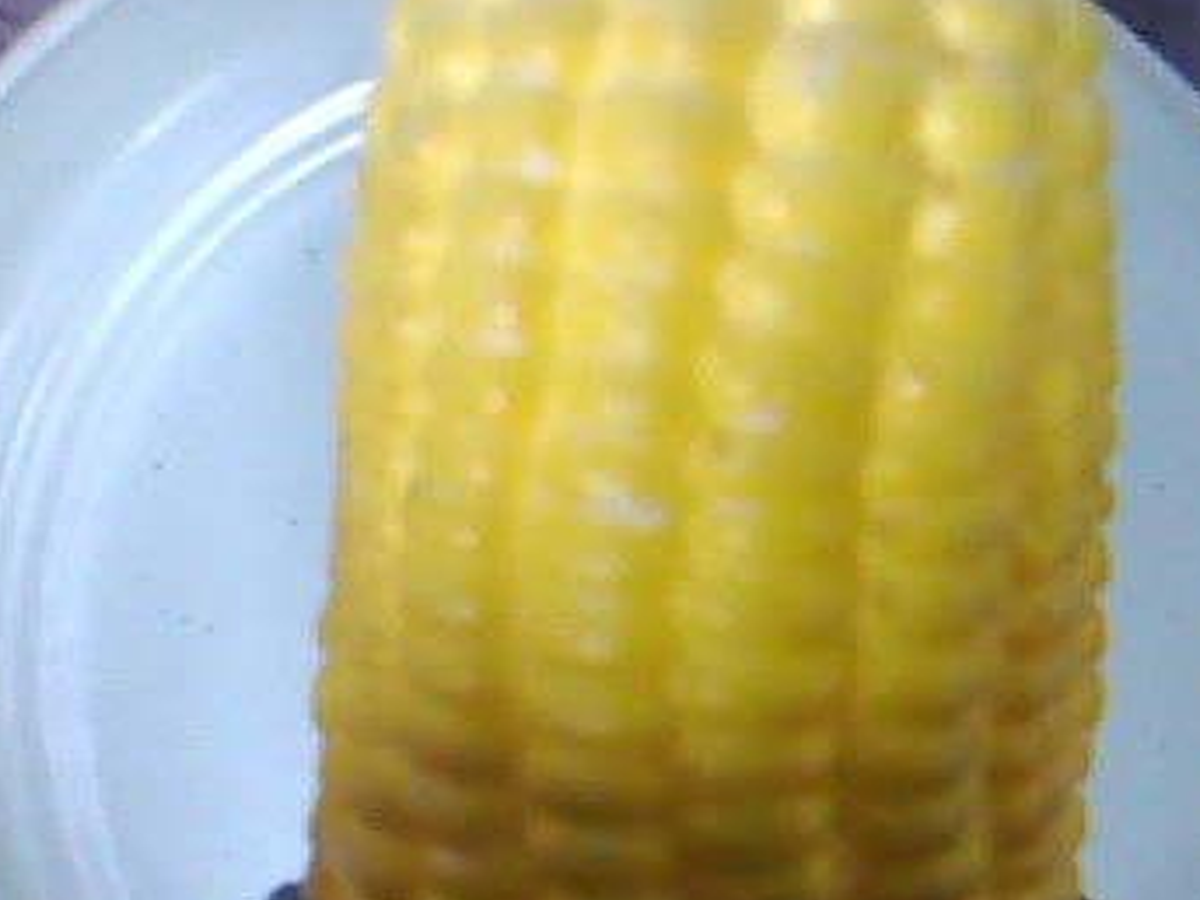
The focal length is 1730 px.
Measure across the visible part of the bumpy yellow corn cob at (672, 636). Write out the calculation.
Real span ~ 4.4 cm
Edge pixels: (325, 625), (1098, 651)
Apparent span = sqrt((1098 - 325)**2 + (651 - 625)**2) = 773 px
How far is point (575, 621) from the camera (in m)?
0.09
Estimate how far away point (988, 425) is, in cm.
8.9
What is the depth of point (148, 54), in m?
0.20
